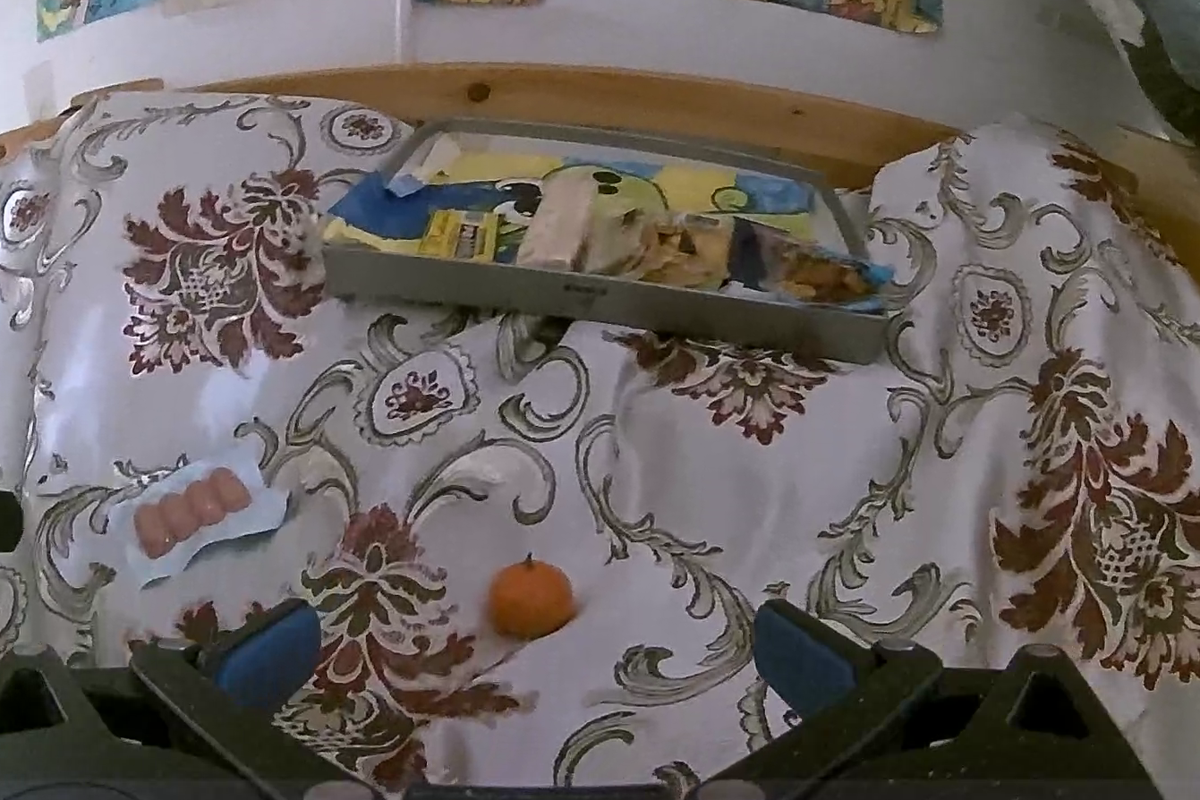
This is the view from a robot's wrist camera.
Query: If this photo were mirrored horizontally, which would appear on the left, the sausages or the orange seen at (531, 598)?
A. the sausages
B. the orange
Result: B
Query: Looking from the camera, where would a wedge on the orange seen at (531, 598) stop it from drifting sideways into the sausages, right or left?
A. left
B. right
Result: A
